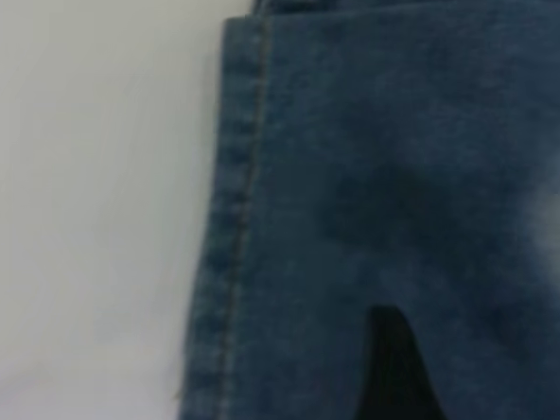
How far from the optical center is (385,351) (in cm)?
10.4

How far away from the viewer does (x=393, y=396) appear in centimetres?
9.0

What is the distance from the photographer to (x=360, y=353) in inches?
7.52

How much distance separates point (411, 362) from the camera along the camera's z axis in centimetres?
10.1

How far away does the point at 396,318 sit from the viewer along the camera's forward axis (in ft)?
0.390
